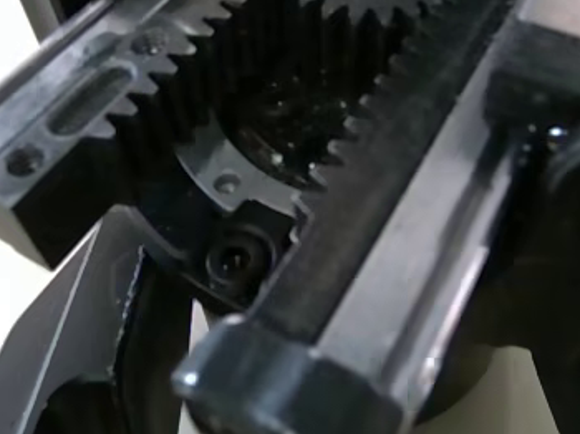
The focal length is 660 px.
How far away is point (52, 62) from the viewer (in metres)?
0.057

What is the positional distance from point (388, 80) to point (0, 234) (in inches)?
1.39

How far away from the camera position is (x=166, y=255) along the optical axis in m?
0.064

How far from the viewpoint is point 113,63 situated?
57 millimetres

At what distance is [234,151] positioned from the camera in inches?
2.56

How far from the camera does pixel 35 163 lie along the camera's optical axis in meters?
0.053

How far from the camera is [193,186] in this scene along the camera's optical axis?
0.214 feet

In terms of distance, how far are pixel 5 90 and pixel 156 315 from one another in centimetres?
2.9

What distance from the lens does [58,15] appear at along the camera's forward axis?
0.061 m

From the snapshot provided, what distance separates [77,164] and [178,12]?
0.055 feet

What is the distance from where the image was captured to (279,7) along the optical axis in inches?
2.51

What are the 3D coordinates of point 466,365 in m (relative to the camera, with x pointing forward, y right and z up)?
(0.088, 0.023, -0.019)

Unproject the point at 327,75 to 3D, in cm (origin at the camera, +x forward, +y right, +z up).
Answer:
(6.6, 0.4, 1.5)

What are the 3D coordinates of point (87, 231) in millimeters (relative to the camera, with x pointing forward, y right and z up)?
(57, -17, -1)

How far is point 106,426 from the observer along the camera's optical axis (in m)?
0.064
